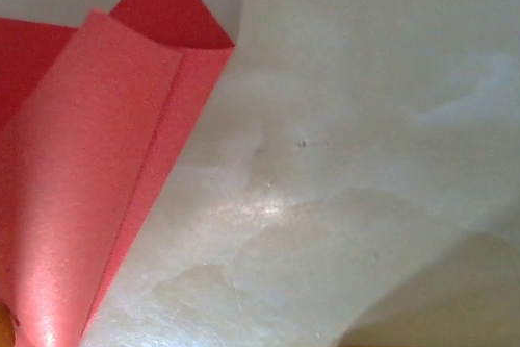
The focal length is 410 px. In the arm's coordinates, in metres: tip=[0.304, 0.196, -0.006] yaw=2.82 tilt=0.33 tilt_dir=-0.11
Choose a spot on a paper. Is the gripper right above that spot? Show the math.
Paper: pixel (54, 186)
Spot straight below the gripper: (212, 323)
Gap right in the image ≈ -0.028 m
Gap up in the image ≈ 0.038 m
Image right, in the arm's axes = (cos(yaw), sin(yaw)) = (cos(2.82), sin(2.82)) = (-0.949, 0.316)
Image up, in the arm's axes = (-sin(yaw), cos(yaw)) = (-0.316, -0.949)
Move = gap right × image right + gap up × image up = -0.028 × (-0.949, 0.316) + 0.038 × (-0.316, -0.949) = (0.015, -0.045) m
New position = tip + move = (0.304, 0.196) + (0.015, -0.045) = (0.319, 0.151) m
Distance to move = √(0.015² + (-0.045)²) = 0.047 m
Lined up (within 0.02 m)? 0.047 ≥ 0.02, so no
